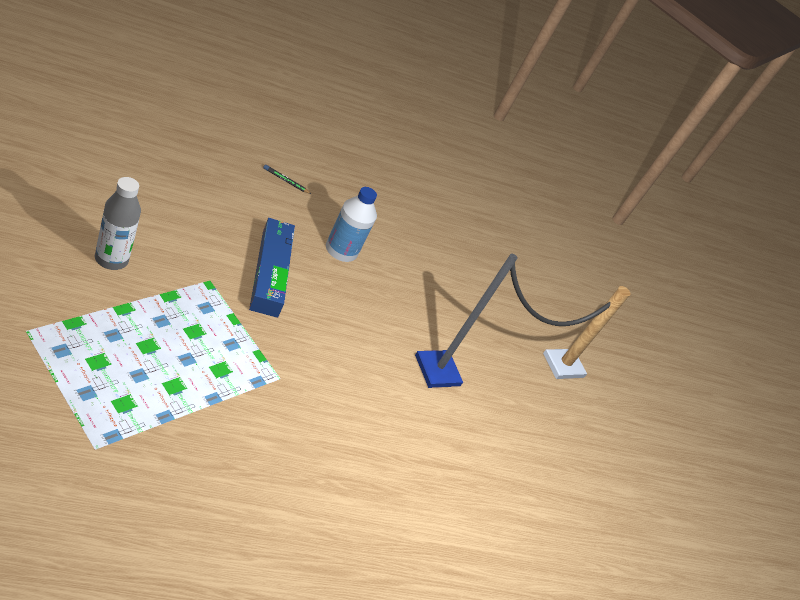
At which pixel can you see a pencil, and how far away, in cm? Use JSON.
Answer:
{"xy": [285, 179], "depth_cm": 164.0}

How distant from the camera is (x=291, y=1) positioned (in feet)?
6.90

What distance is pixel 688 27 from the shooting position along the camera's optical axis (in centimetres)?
173.0

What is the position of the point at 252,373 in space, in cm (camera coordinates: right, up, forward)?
(-22.1, -11.0, 131.7)

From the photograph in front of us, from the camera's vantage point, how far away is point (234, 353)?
4.362 ft

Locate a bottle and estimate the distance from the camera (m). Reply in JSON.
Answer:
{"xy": [119, 226], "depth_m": 1.285}

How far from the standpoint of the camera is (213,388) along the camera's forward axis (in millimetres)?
1272

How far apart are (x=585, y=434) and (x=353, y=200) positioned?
1.840 feet

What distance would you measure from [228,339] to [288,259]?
0.19 metres

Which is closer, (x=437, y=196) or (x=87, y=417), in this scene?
(x=87, y=417)

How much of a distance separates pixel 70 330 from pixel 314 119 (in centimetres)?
76.2

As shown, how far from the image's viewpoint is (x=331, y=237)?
5.071 ft

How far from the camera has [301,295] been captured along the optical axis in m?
1.46

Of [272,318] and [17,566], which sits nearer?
[17,566]

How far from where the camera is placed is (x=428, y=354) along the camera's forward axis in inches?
57.61

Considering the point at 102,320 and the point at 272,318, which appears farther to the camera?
the point at 272,318

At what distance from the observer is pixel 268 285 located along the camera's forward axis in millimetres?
1400

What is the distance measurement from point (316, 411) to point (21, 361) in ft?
1.36

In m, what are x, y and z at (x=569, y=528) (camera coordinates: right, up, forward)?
(0.260, -0.350, 1.350)
